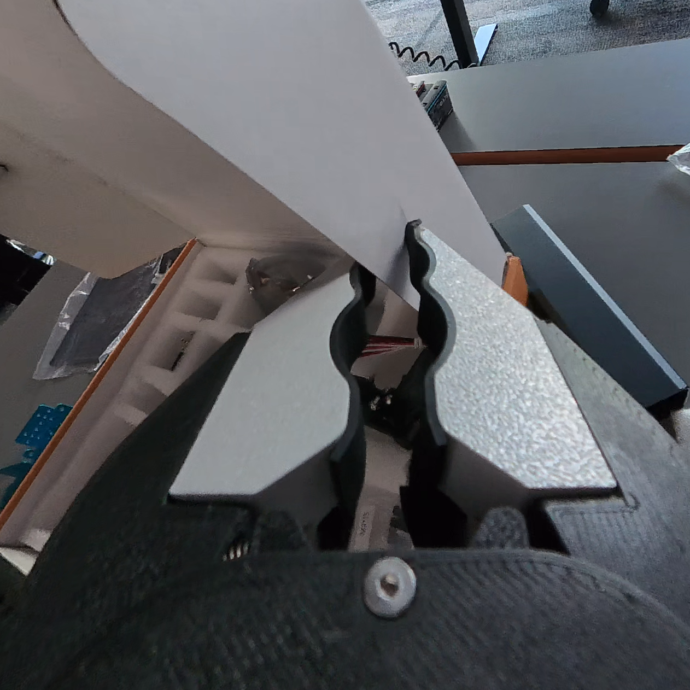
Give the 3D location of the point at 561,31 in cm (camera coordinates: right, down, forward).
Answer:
(83.3, -120.6, 144.3)

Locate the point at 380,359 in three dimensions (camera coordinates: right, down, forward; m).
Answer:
(0.026, 0.007, 0.303)

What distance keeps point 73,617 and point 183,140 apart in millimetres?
227

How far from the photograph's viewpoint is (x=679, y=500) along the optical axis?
6.1cm

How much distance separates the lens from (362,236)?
12.7 centimetres

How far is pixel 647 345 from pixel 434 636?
0.265m

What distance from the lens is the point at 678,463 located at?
0.214ft

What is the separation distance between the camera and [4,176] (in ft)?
1.089

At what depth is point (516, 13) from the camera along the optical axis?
161.6cm

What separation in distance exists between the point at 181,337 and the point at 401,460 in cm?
25.4

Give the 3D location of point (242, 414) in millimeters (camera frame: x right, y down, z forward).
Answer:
(-17, 11, 81)

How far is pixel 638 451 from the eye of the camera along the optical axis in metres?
0.067

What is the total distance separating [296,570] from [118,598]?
0.022 meters

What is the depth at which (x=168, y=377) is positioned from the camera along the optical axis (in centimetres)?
40.1

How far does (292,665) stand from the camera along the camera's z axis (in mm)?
51

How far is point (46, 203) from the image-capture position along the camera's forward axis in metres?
0.348
